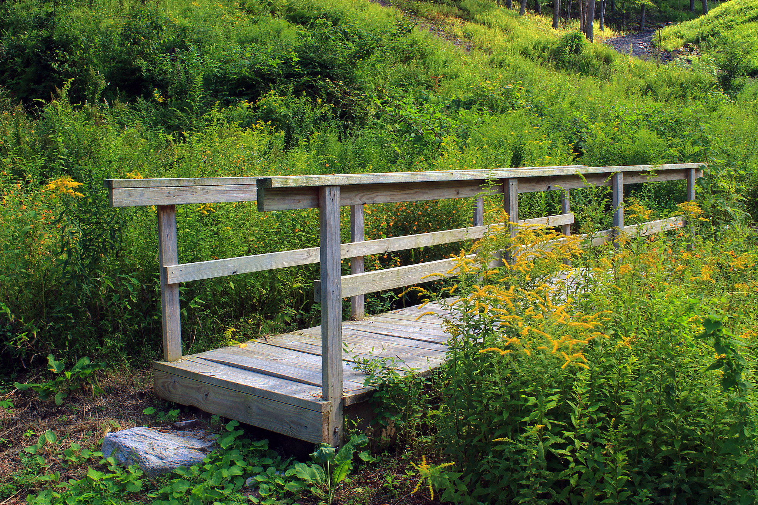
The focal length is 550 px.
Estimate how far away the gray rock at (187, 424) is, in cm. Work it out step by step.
Edges: (172, 427), (202, 422)
Real span ≈ 21.6 cm
Span in pixels = √((202 - 172)² + (427 - 422)²) = 30 px
Depth = focal length · real span / span in pixels = 550 · 21.6 / 30 = 396.0 cm
